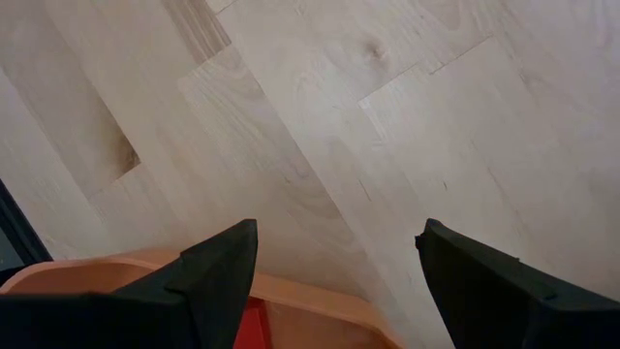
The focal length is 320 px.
sensor-to-point at (x=521, y=256) distance (cm) ... 20
the point at (x=225, y=122) camera range (cm) ... 21
distance the point at (x=244, y=123) to the point at (x=521, y=256) (cm) ... 20
the point at (x=270, y=118) range from camera (cm) ... 20
the point at (x=244, y=123) depth from viewpoint (cm) ... 20
lens-to-point at (x=180, y=242) distance (cm) ... 21
depth reading for the point at (x=504, y=89) (cm) ... 19
estimated depth of the point at (x=392, y=127) (cm) ... 20
